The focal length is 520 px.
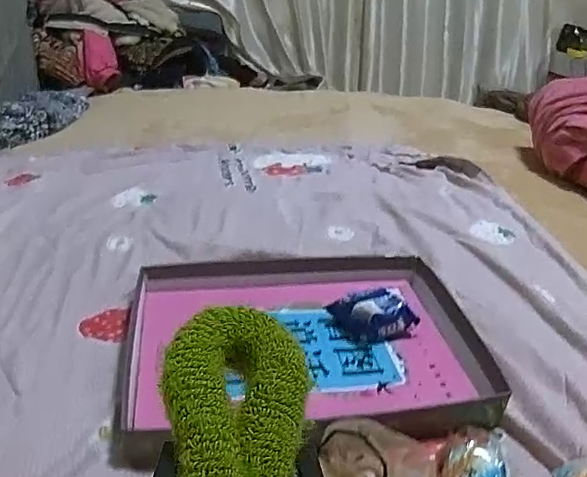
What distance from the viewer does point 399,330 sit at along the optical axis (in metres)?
0.48

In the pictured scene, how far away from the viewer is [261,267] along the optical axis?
548 mm

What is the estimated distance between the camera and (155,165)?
2.873 ft

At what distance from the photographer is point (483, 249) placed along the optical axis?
64.4 centimetres

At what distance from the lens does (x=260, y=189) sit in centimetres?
78.7

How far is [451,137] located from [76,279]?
3.296ft

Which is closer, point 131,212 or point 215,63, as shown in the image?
point 131,212

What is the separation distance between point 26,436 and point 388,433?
264 mm

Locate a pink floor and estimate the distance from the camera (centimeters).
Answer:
(428,376), 43.5 centimeters

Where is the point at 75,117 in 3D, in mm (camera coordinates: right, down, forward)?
(-602, -361, 1348)

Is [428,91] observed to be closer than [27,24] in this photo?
No

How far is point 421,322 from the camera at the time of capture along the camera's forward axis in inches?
19.94

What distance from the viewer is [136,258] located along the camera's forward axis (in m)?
0.58

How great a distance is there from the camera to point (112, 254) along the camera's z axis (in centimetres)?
58.7

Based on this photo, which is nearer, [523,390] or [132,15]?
[523,390]

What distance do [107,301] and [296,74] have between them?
2.37 metres

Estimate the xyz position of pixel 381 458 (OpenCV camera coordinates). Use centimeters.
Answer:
(5.3, 12.5, 27.7)

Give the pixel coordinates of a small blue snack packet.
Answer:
(374, 317)

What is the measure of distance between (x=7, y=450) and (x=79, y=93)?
4.454 feet
